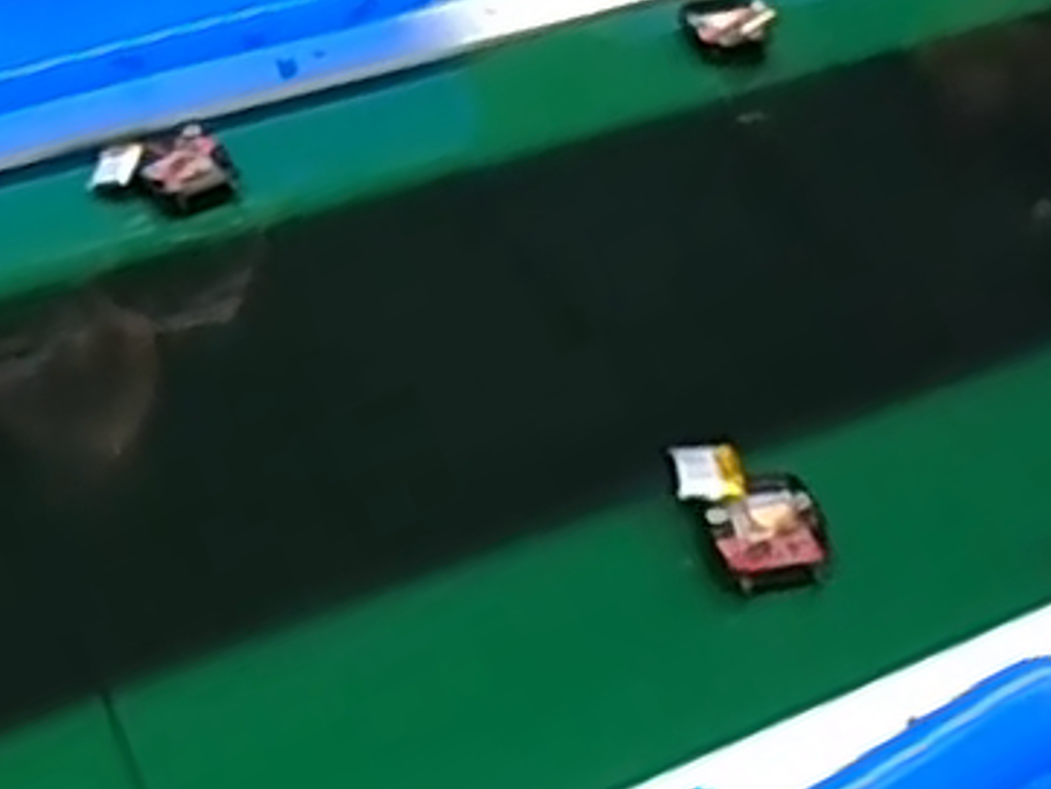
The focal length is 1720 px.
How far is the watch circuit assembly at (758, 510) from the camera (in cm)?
54.3
